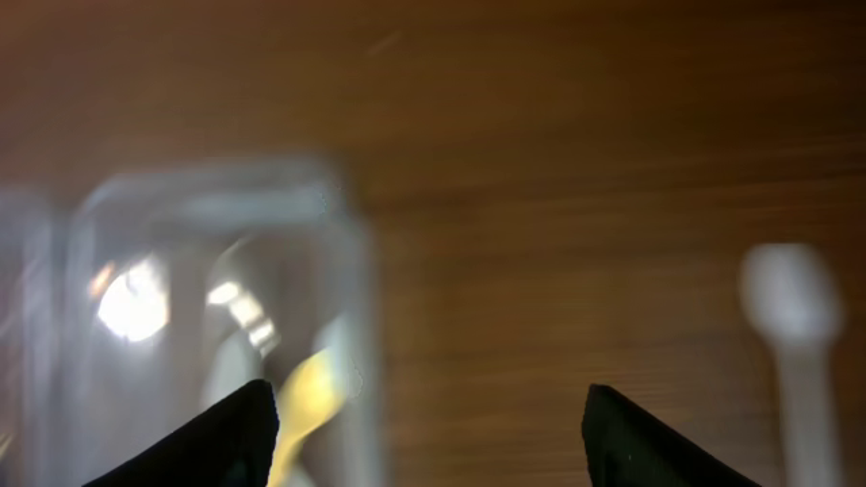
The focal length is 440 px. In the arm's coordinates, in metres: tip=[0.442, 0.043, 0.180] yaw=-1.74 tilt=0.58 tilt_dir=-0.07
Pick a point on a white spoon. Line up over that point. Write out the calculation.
White spoon: pixel (792, 305)
Going straight down, the gripper lands at: (450, 340)
Error right in the picture ≈ 0.213 m
Error up in the picture ≈ 0.023 m
Picture right, in the arm's axes = (cos(yaw), sin(yaw)) = (cos(-1.74), sin(-1.74)) = (-0.168, -0.986)
Picture up, in the arm's axes = (-sin(yaw), cos(yaw)) = (0.986, -0.168)
Move = error right · picture right + error up · picture up = 0.213 · (-0.168, -0.986) + 0.023 · (0.986, -0.168) = (-0.013, -0.214) m
Target = tip + move = (0.442, 0.043) + (-0.013, -0.214) = (0.429, -0.171) m
Length of the move = √((-0.013)² + (-0.214)²) = 0.214 m
Lined up before moving (within 0.02 m)? 0.214 ≥ 0.02, so no
